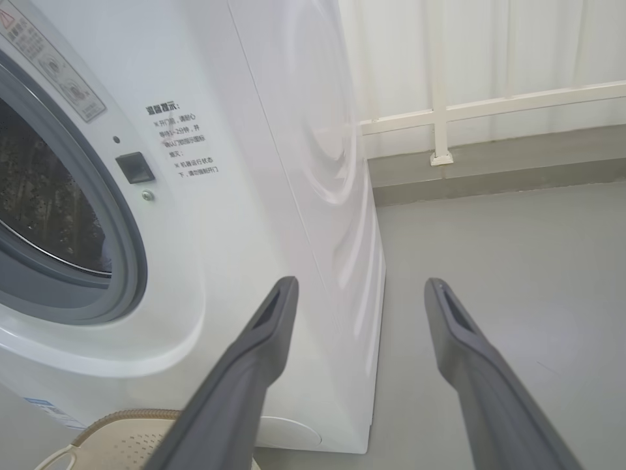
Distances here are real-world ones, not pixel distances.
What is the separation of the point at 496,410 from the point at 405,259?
0.797 metres

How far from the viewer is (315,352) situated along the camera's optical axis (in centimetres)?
31.2

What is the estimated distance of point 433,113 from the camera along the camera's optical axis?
1.033 meters

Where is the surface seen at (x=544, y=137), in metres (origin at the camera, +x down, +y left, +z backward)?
(-0.349, -0.814, -1.060)

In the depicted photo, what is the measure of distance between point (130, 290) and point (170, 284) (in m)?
0.052

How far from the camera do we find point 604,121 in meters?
0.997

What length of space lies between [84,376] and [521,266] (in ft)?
2.752

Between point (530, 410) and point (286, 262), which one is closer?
point (530, 410)

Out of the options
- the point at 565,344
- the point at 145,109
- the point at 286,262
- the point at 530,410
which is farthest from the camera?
the point at 565,344

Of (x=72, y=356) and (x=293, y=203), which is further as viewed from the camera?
(x=72, y=356)

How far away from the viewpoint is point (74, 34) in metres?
0.196

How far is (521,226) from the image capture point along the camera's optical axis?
0.804m

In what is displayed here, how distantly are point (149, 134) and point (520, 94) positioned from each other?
1.133 metres

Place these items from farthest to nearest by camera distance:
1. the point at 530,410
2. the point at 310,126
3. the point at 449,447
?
the point at 449,447 > the point at 310,126 > the point at 530,410

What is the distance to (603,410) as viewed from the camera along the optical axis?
0.393 meters

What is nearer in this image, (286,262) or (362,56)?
(286,262)

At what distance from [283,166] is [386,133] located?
39.88 inches

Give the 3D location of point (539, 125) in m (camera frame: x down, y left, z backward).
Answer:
(-0.391, -0.794, -1.060)

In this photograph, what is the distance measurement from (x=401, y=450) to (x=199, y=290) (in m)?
0.383

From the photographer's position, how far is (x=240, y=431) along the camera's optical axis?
0.062 m

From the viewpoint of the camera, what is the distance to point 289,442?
44.7cm

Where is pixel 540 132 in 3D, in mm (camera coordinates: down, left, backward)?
(-371, -809, -1073)

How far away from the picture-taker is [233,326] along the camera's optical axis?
314 millimetres
